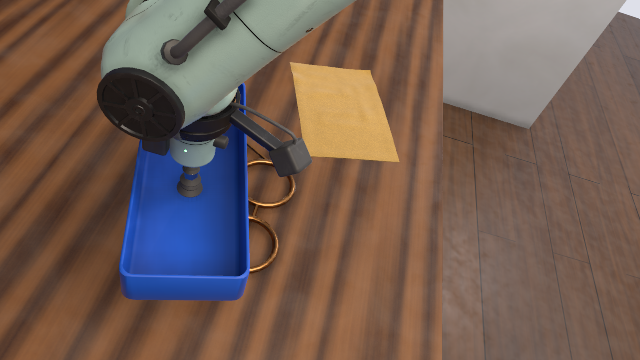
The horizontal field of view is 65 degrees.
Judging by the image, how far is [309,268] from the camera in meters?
0.605

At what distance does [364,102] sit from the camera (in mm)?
837

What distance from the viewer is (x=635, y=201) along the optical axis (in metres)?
2.052

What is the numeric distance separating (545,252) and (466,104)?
73.2 centimetres

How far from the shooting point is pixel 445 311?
1491mm

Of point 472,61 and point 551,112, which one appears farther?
point 551,112

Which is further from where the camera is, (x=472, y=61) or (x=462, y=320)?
(x=472, y=61)

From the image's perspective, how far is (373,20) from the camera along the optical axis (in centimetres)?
102.0

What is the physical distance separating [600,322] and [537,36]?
1.042 m

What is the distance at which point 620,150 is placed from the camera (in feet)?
7.439

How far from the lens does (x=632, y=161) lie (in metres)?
2.234

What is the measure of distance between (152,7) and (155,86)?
44 millimetres

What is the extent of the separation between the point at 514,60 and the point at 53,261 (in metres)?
1.873

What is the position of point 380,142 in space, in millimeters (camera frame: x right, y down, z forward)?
(95, -59, 782)

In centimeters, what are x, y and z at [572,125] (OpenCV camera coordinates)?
(116.3, -25.1, 230.5)

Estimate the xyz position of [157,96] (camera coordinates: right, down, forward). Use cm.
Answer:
(-8.6, -4.4, 26.6)

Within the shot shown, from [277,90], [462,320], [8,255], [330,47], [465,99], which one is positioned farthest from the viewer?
[465,99]

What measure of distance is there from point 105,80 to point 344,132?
1.757 feet

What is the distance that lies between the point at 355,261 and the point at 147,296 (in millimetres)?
289

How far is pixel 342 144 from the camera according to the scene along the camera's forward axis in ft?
2.488

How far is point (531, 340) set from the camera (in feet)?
4.914

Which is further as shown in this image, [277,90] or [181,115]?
[277,90]

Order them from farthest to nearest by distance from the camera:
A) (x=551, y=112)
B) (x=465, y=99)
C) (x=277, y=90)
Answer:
1. (x=551, y=112)
2. (x=465, y=99)
3. (x=277, y=90)
